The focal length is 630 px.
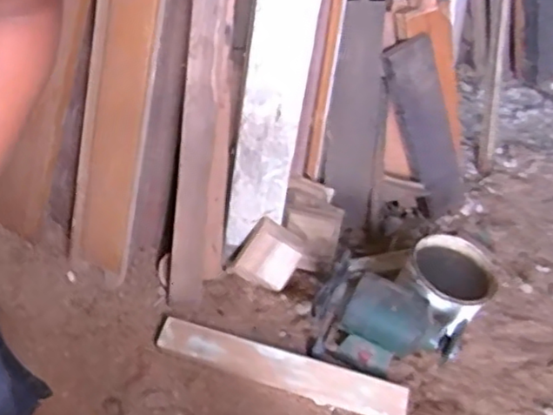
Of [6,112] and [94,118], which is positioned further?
[94,118]

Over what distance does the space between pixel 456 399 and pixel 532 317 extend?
12.70 inches

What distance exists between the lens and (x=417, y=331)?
1.245 metres

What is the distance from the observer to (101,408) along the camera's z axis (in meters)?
1.225

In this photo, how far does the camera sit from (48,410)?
1.207 metres

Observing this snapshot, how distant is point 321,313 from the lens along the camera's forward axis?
1366mm

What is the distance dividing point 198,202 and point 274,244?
0.656 ft

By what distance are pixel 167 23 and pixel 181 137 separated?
230mm

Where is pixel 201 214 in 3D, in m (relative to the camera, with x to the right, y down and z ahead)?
(-0.165, 0.015, 1.364)

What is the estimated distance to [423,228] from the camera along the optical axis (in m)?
1.672

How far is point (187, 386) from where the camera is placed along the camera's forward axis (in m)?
1.267

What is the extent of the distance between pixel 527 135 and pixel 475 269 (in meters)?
0.765

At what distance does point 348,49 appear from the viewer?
4.998ft

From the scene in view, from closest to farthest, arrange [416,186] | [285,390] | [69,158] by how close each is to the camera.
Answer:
[285,390]
[69,158]
[416,186]

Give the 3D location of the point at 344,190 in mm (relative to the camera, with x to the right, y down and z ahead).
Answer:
(165, -43, 1580)

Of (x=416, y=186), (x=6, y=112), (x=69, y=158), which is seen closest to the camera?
(x=6, y=112)

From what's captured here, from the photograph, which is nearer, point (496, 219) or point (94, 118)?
point (94, 118)

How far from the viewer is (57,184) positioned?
4.710 ft

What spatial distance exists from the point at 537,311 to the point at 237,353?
73.8 centimetres

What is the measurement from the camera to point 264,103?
1269mm

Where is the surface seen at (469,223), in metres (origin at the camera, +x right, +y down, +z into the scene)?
(0.496, 0.040, 1.703)

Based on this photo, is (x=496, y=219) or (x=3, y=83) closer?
(x=3, y=83)

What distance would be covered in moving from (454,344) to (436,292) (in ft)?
0.367
